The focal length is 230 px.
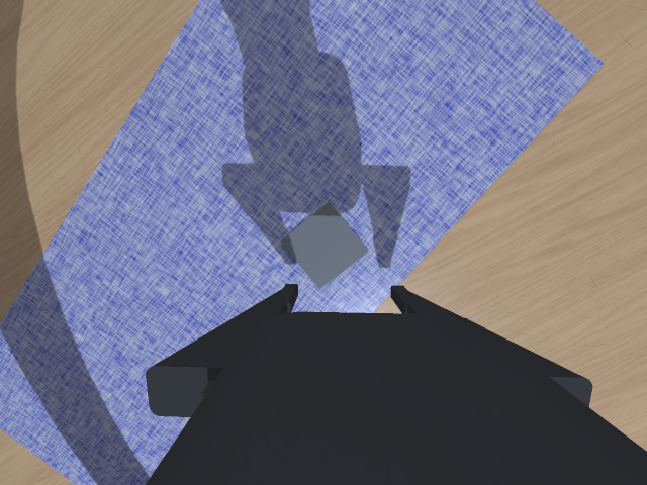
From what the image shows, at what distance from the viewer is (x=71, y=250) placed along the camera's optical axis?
0.19 meters

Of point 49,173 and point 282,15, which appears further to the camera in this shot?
point 49,173

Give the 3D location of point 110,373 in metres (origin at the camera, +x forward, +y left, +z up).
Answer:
(0.199, 0.185, -0.114)

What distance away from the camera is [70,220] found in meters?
0.18

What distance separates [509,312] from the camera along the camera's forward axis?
6.74 inches

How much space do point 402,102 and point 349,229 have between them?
94 millimetres

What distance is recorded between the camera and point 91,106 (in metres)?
0.17

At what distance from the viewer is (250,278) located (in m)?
0.18

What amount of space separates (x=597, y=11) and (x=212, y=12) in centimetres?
24.9

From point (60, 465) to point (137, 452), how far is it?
0.08 metres

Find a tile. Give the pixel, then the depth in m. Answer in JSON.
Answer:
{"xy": [325, 246], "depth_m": 0.170}

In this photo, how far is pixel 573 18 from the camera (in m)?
0.14

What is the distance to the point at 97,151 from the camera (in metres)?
0.18

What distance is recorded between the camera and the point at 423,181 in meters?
0.16

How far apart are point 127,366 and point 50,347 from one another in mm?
72

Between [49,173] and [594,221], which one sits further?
[49,173]

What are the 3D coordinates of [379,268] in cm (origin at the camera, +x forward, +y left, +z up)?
(17.2, -4.2, -1.9)
